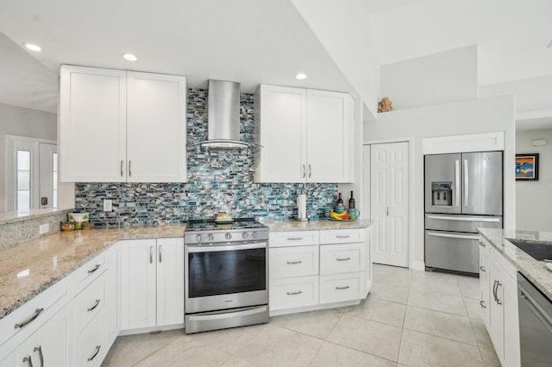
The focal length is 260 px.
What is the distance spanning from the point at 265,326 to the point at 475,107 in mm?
3936

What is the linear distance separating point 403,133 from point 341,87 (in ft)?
5.49

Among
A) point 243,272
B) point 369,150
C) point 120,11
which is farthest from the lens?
point 369,150

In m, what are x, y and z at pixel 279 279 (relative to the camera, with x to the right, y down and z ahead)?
(0.03, 0.94, 2.60)

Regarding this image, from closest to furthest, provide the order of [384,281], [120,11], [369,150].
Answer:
[120,11] < [384,281] < [369,150]

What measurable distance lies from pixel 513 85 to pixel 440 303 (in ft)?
15.4

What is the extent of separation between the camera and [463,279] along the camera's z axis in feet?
12.1

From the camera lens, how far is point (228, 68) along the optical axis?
254 cm

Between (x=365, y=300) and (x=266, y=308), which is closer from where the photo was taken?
(x=266, y=308)

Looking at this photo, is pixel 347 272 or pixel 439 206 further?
pixel 439 206

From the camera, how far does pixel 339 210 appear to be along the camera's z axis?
325cm

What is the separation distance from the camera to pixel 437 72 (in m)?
4.35

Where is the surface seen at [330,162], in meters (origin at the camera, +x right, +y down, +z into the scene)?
(0.65, -0.25, 3.19)

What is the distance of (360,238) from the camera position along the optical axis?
2853 mm

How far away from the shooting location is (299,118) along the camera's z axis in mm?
3058

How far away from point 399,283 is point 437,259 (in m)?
0.88

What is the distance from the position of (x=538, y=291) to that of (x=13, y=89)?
216 inches

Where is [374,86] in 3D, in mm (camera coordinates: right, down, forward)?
(1599, -1582, 4299)

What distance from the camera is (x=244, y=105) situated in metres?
3.16

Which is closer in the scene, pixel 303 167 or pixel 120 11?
pixel 120 11

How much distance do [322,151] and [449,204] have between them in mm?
2205

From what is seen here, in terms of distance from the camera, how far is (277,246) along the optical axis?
8.51ft

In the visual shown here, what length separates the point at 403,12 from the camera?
3.43m
